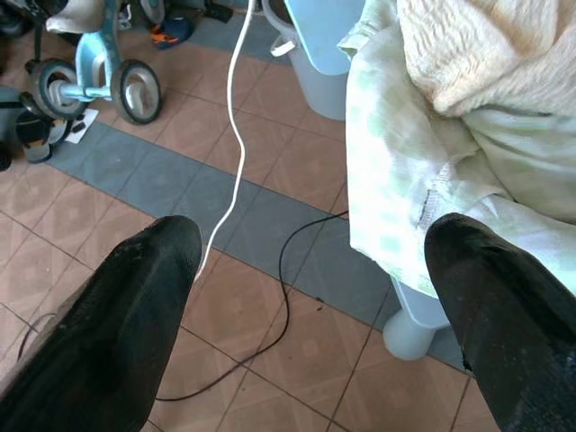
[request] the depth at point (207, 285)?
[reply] around 86.1 cm
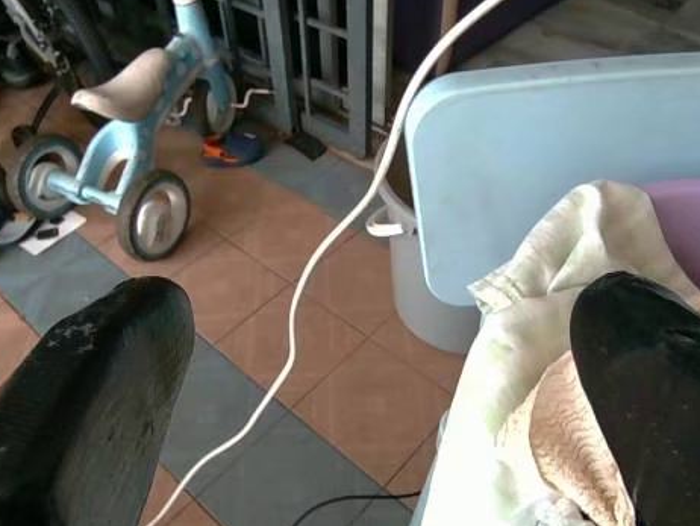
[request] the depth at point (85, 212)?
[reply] around 121.0 cm
